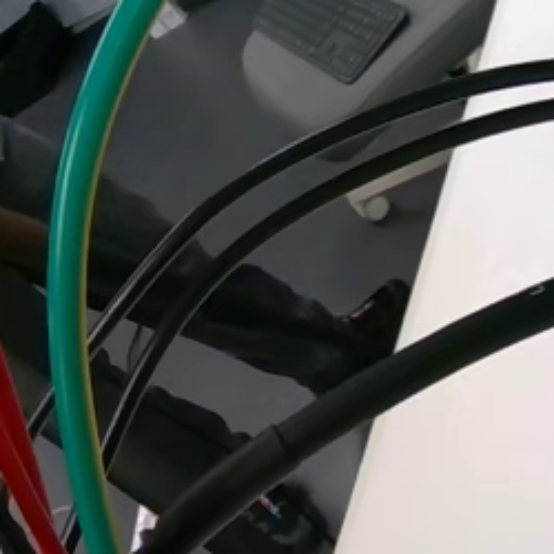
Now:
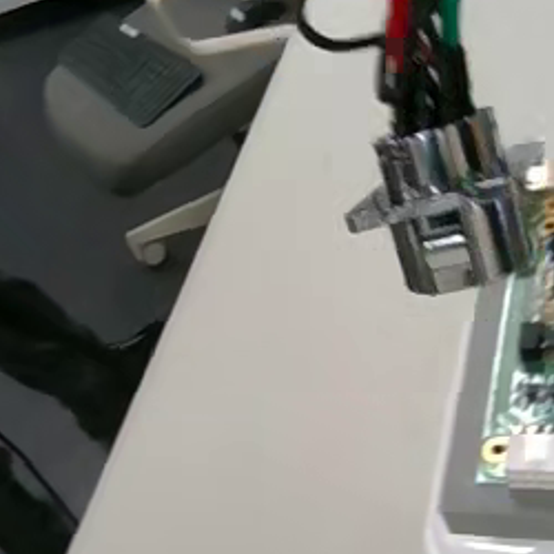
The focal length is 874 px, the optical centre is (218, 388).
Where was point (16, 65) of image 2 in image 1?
[213, 33]
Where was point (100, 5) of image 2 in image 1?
out of view
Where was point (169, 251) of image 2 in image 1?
[393, 203]
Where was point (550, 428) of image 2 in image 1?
out of view
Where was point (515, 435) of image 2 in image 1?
out of view
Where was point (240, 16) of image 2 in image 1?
out of view
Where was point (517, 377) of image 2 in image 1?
out of view
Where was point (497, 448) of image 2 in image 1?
out of view
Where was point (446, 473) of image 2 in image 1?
out of view
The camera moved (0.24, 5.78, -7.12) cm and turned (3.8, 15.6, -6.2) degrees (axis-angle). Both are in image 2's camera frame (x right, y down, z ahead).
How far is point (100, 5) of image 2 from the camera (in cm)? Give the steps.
Match in image 1: out of view, so can't triangulate
Depth ~ 298.8 cm
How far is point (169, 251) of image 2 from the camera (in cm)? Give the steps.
Match in image 1: (393, 203)
Lens distortion: small
Corrected for the turn = (393, 203) rotated by (-3.8, -15.6, 6.2) degrees = (168, 273)
Shift in y = 273 - 251 = 22 px
Pixels from centre = 273 - 388 = -115 px
Depth = (focal length * move down - pixels from centre * move ahead) / shift = (874 * 5.78 - (-115) * (-7.12)) / 22 = (5051.72 - 818.8) / 22 = 4232.92 / 22 = 192.4 cm
